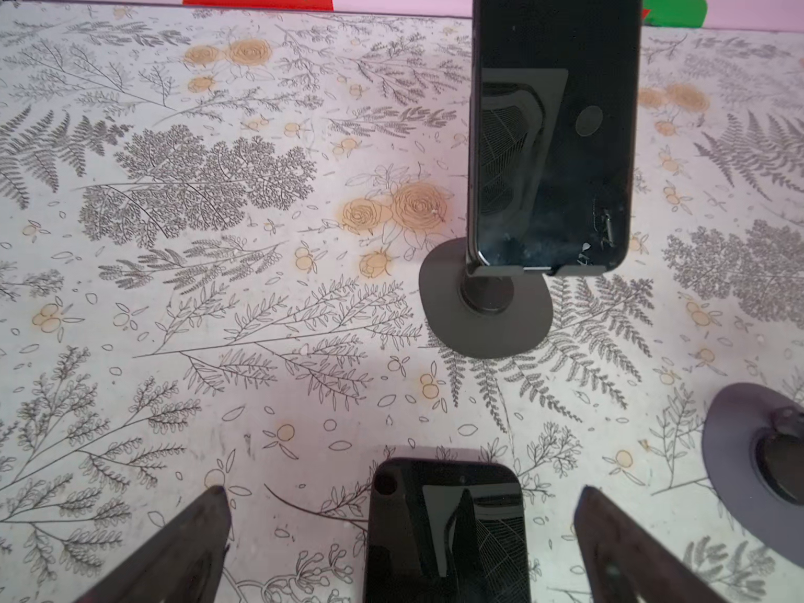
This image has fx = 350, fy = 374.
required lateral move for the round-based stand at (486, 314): right
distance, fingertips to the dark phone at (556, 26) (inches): 6.7
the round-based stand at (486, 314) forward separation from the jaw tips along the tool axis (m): 0.120
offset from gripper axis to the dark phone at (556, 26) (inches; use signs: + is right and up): [2.4, 4.6]
